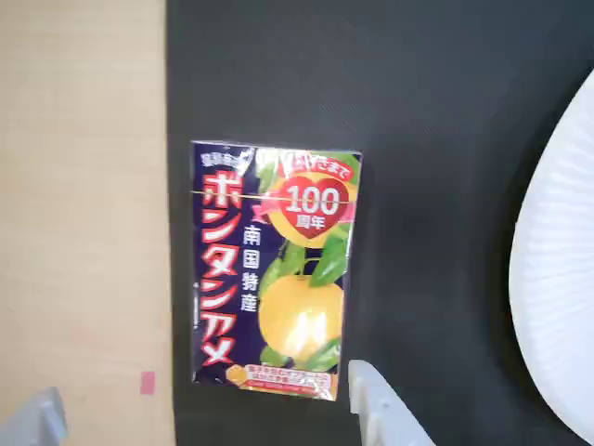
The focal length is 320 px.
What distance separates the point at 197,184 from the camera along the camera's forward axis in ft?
0.47

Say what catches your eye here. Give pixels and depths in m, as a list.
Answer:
- mat (436, 139): 0.138 m
- box (274, 269): 0.147 m

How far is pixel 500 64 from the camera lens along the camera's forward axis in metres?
0.13

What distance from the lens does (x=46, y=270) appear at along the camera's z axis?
0.17 m

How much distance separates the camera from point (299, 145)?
14.4cm

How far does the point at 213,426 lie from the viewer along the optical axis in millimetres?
181

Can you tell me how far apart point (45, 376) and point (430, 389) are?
0.688 ft

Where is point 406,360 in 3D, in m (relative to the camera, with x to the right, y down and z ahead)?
(0.068, 0.058, 0.162)

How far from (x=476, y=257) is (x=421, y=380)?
0.219ft

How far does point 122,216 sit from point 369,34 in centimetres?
13.7

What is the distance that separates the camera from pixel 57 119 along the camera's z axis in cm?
15.1

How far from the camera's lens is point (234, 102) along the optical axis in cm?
14.2

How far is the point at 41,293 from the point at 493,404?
9.48 inches

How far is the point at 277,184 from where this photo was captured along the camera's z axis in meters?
0.14

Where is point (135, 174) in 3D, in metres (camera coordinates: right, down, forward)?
(-0.065, -0.033, 0.153)
